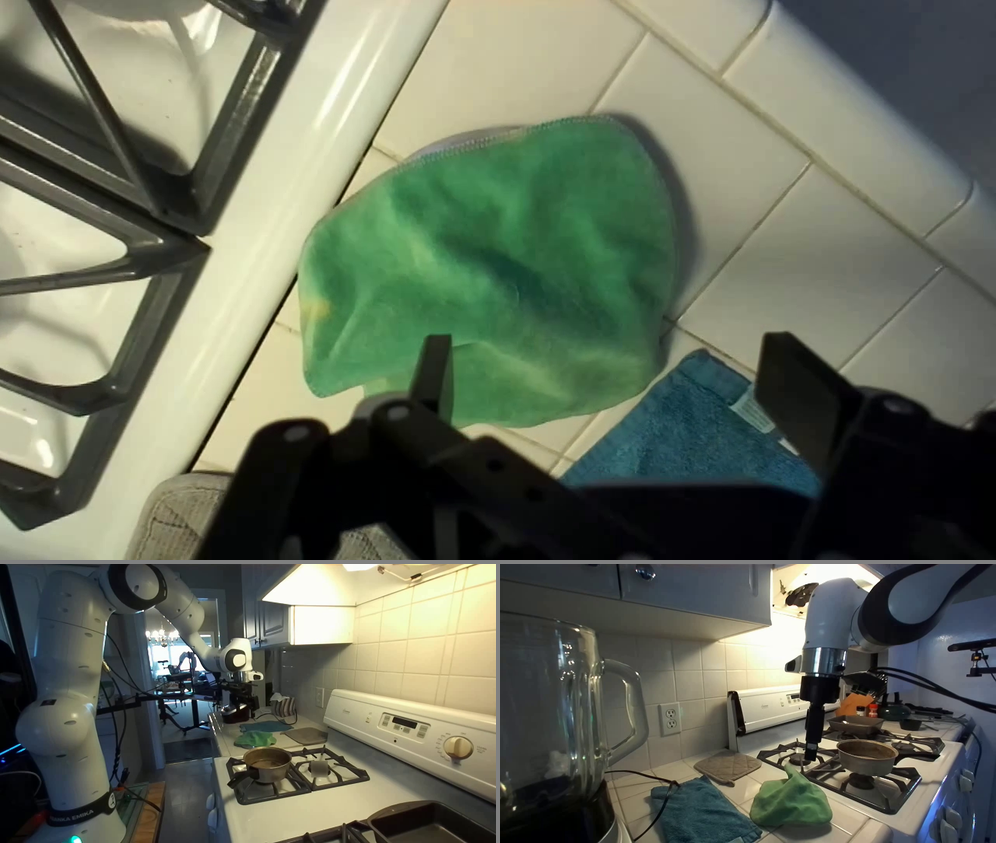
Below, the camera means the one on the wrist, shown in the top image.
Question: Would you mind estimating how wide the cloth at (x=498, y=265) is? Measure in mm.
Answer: roughly 208 millimetres

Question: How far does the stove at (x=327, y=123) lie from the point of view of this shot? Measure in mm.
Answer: roughly 275 millimetres

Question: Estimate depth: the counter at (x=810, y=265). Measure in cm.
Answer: roughly 31.5 centimetres

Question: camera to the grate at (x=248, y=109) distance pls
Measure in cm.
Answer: roughly 26.8 centimetres

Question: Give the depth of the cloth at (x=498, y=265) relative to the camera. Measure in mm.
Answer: roughly 254 millimetres

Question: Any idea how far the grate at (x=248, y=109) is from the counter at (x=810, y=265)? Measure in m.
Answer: roughly 0.302 metres

